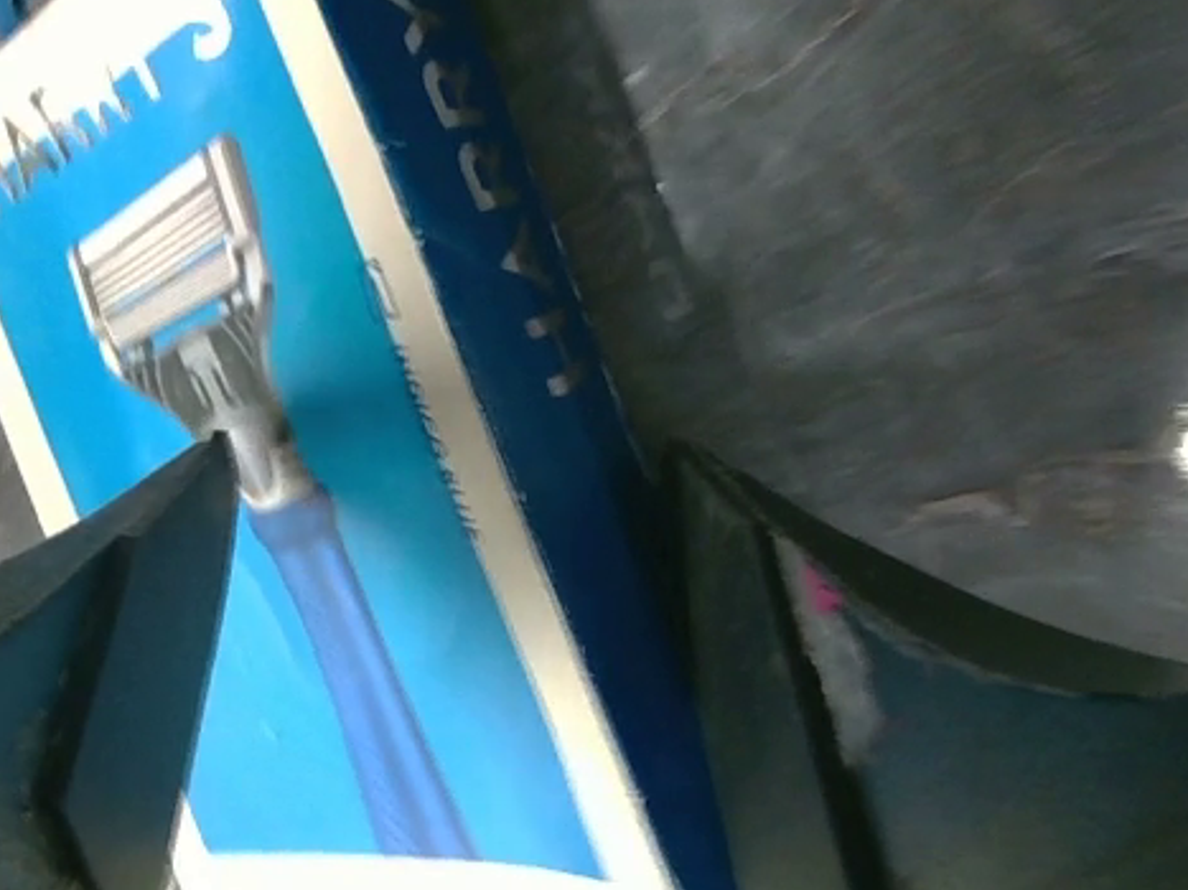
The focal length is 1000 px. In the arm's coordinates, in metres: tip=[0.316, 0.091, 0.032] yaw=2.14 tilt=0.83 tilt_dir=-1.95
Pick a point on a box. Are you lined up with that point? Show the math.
Box: pixel (451, 743)
Spot straight below the gripper: (448, 466)
Offset right in the picture ≈ 0.009 m
Offset up in the picture ≈ -0.036 m
Picture right, in the arm's axes = (cos(yaw), sin(yaw)) = (cos(2.14), sin(2.14)) = (-0.539, 0.842)
Picture up, in the arm's axes = (-sin(yaw), cos(yaw)) = (-0.842, -0.539)
Move = offset right * picture right + offset up * picture up = 0.009 * (-0.539, 0.842) + (-0.036) * (-0.842, -0.539) = (0.025, 0.027) m
New position = tip + move = (0.316, 0.091) + (0.025, 0.027) = (0.341, 0.118) m
Distance to move = sqrt(0.025^2 + 0.027^2) = 0.037 m
Lined up (within 0.02 m)? 0.037 >= 0.02, so no
